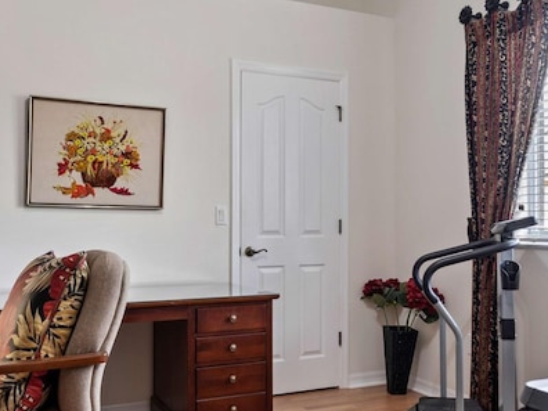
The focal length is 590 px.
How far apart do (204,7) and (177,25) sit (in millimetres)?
218

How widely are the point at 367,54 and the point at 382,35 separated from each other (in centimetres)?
20

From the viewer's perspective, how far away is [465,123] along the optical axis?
3.59 metres

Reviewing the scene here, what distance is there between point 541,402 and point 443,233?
3.17 metres

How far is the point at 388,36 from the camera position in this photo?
4278 mm

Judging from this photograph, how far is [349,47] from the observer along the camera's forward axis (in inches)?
162

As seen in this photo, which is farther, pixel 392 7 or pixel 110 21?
pixel 392 7

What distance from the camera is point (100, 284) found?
1.83 meters

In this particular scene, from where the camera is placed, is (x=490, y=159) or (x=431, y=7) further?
(x=431, y=7)

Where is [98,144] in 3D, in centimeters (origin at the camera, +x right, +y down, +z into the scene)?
(-100, -35, 335)

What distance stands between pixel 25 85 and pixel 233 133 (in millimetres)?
1231

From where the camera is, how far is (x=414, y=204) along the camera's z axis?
403cm

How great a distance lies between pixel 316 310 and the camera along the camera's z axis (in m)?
3.97

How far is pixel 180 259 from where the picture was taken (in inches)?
140

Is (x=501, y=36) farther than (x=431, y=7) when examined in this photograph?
No

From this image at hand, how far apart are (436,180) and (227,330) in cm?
174

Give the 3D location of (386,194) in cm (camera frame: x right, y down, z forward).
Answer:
(80, -8, 422)

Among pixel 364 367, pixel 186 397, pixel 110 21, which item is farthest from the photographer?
pixel 364 367

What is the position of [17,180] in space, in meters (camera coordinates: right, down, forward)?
(-1.40, -0.13, 3.19)

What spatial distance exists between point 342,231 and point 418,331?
839 millimetres

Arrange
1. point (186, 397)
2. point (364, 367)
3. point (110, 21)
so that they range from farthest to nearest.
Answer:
point (364, 367) > point (110, 21) > point (186, 397)

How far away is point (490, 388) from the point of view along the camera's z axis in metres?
3.14

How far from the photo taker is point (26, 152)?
3199 millimetres
